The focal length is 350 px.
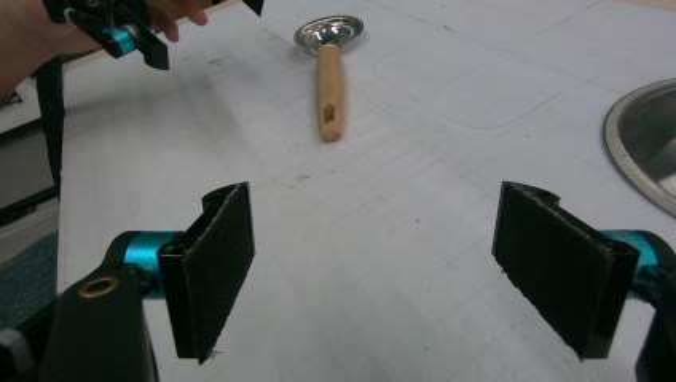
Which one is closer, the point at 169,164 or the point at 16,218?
the point at 169,164

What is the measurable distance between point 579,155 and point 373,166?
4.82 inches

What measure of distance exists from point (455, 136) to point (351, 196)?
3.32 inches

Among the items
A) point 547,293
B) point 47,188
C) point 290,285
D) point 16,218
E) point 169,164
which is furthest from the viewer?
point 47,188

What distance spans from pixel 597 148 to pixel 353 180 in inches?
5.79

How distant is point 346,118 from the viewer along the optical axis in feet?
0.896

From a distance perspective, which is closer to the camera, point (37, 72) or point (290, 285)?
point (290, 285)

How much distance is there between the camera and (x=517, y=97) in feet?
0.823

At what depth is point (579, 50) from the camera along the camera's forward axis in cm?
27.8

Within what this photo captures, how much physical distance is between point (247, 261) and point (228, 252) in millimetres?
16

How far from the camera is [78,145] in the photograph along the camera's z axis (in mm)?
325

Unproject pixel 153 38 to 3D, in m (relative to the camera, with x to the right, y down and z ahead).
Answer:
(-0.115, -0.095, 0.215)

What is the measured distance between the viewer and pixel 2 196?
1.457 metres

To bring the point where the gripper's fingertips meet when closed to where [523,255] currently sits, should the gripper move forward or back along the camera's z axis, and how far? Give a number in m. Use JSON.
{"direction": "back", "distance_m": 0.023}

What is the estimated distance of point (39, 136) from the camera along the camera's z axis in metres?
1.777

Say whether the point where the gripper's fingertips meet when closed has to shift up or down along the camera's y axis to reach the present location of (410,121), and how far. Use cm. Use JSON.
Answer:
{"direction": "up", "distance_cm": 5.7}

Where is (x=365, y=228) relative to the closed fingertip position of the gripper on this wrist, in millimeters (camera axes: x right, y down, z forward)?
(7, 15, 85)

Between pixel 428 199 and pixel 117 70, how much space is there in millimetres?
436

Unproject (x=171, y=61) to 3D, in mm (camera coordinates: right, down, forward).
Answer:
(-204, -159, 422)

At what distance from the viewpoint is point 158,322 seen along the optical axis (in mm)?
181

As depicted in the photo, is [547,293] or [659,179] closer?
[547,293]

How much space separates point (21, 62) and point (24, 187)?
1.592 m

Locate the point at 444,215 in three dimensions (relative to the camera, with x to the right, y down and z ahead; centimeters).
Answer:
(5.9, 1.4, 19.3)

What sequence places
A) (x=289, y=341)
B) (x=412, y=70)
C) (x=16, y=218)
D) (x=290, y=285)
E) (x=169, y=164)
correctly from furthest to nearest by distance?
(x=16, y=218) → (x=412, y=70) → (x=169, y=164) → (x=290, y=285) → (x=289, y=341)

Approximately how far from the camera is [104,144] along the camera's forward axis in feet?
1.042

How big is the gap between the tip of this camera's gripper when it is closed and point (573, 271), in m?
0.058

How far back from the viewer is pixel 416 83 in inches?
11.37
